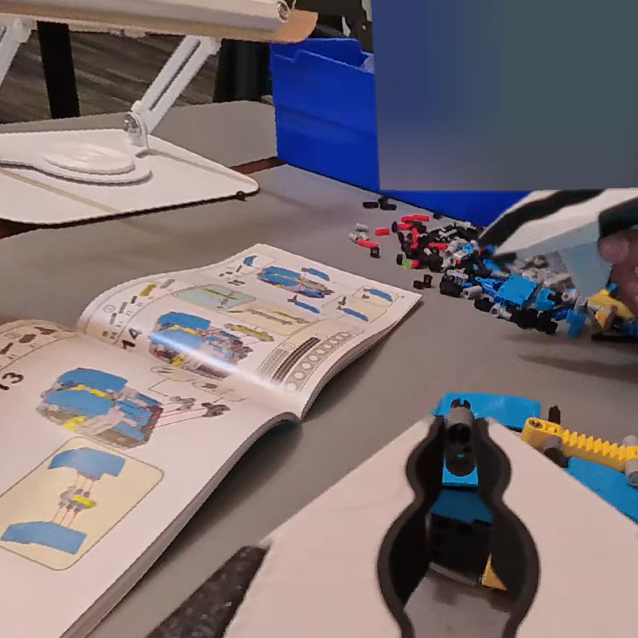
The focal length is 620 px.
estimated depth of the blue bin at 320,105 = 0.675 m
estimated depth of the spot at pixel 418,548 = 0.098 m
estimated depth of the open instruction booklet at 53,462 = 0.255 m
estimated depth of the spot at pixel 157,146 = 0.671 m
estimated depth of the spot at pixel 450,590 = 0.220 m
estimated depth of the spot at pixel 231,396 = 0.300 m
